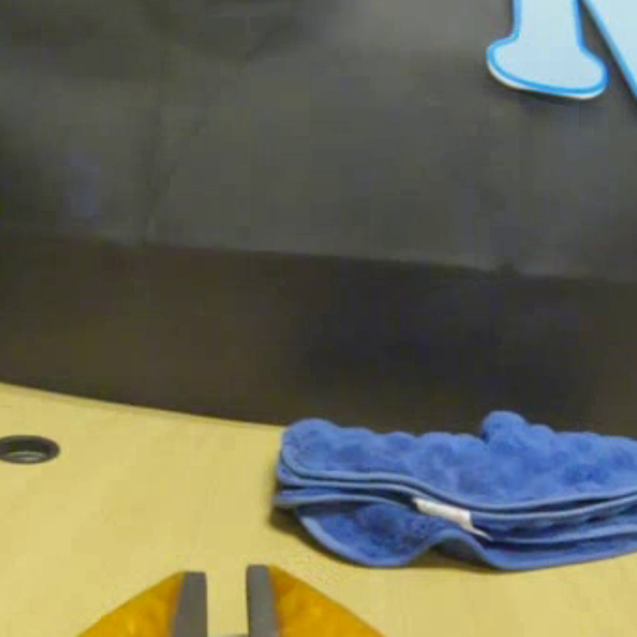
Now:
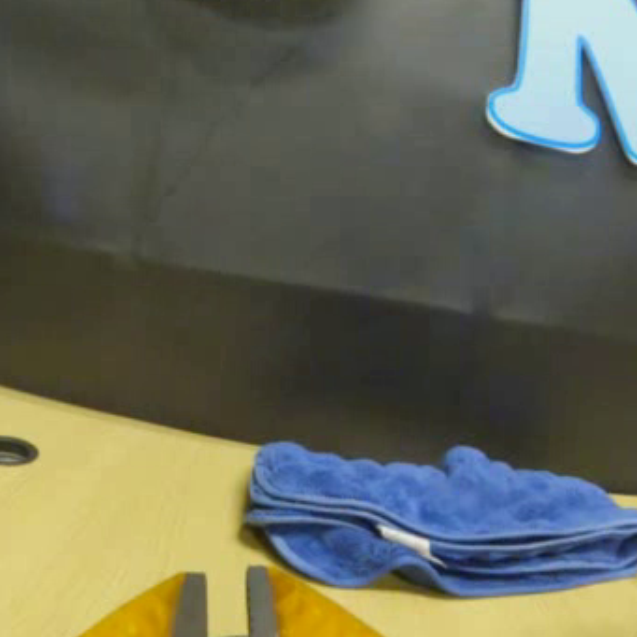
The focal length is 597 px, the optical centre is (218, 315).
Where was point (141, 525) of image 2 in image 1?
[165, 515]
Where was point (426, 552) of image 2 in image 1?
[467, 523]
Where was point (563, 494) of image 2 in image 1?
[608, 454]
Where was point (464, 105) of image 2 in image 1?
[464, 59]
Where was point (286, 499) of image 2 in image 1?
[316, 477]
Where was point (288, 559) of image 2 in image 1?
[321, 541]
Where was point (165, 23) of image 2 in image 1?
[151, 6]
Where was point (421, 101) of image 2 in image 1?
[421, 60]
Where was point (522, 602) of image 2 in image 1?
[575, 571]
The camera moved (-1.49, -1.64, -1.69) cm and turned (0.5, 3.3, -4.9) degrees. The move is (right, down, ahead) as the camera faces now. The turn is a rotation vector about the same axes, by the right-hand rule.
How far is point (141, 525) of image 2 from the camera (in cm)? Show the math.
Same point in image 1: (165, 515)
Lens distortion: too large to triangulate
Estimated depth ~ 40.6 cm
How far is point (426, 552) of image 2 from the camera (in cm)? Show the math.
Same point in image 1: (467, 523)
Lens distortion: too large to triangulate
Estimated depth ~ 35.7 cm
